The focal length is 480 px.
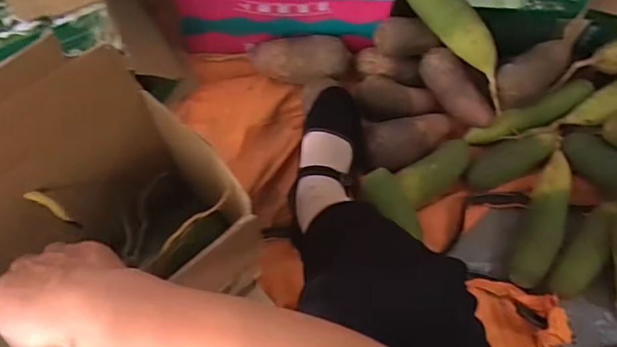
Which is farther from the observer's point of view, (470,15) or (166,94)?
(166,94)

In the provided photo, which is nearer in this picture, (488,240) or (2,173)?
(2,173)

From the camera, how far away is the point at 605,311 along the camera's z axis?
28.27 inches

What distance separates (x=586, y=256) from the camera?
706 mm

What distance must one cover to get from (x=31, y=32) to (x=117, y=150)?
0.663 ft

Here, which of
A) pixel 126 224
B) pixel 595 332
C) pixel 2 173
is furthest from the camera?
pixel 595 332

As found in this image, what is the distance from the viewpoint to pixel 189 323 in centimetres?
23.0

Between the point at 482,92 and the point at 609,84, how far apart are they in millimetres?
204

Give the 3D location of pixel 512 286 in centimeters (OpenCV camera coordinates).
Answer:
(29.7, 16.4, 70.4)

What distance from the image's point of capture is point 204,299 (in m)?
0.234

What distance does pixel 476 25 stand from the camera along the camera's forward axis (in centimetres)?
71.0

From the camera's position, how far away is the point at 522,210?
0.754 m

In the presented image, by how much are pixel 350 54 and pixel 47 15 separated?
452 mm

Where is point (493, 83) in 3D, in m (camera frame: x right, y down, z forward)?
(0.279, -0.136, 0.728)

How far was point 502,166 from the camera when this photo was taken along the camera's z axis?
0.759 meters

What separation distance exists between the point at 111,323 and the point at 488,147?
657 mm

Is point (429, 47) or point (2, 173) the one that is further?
point (429, 47)

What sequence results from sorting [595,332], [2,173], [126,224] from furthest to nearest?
[595,332] → [126,224] → [2,173]

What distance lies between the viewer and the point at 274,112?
2.648 feet

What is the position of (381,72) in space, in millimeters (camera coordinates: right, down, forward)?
(120, -166, 796)

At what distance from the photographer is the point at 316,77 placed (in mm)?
769

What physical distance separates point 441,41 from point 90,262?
0.609m

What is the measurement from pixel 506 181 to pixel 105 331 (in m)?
0.666
